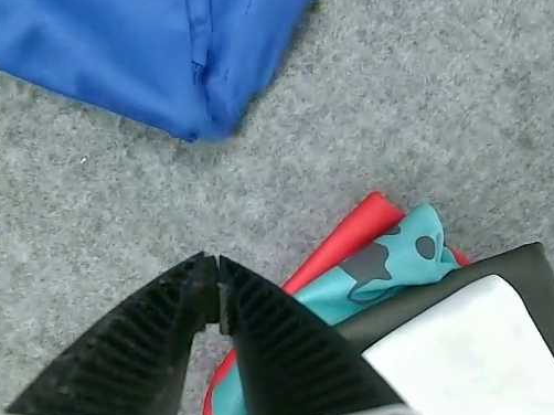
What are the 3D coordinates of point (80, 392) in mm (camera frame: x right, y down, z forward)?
(-33, 31, 84)

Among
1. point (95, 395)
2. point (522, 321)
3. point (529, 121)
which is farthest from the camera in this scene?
point (529, 121)

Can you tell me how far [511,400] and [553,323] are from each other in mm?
41

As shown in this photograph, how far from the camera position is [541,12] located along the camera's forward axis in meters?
0.244

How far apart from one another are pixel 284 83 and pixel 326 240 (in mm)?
77

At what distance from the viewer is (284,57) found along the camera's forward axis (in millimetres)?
227

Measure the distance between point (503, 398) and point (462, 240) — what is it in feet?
0.265

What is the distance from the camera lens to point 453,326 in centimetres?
21.8

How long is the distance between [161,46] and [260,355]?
6.31 inches

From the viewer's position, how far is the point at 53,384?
84 mm

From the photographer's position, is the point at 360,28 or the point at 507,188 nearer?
the point at 360,28

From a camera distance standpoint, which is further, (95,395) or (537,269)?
(537,269)

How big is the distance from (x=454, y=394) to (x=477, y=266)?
0.192 feet

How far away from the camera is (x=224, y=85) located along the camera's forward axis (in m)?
0.223

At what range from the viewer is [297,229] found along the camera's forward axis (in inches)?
9.76

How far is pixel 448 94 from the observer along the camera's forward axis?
0.246 meters

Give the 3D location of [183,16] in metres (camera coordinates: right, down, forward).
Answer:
(-0.040, -0.082, 0.213)

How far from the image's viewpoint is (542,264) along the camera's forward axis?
0.782ft

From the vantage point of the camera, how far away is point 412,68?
0.784 ft

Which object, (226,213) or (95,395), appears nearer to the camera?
(95,395)

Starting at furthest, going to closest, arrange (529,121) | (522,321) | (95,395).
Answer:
(529,121) > (522,321) > (95,395)

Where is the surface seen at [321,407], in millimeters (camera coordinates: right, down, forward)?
(7, 33, 85)

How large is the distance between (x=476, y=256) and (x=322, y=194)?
3.61 inches
